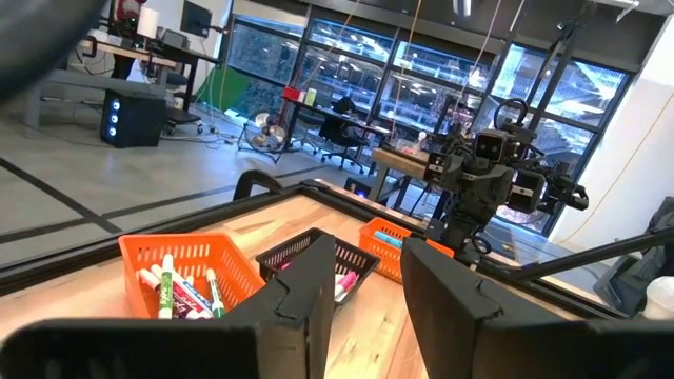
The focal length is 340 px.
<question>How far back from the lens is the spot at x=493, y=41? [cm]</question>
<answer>391.8 cm</answer>
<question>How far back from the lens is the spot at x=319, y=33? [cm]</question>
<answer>460.9 cm</answer>
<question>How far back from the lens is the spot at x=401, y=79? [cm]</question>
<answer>432.3 cm</answer>
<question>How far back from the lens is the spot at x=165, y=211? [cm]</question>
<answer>227.3 cm</answer>
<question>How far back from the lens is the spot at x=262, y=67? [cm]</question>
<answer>490.6 cm</answer>
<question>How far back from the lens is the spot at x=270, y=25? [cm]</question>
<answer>479.6 cm</answer>
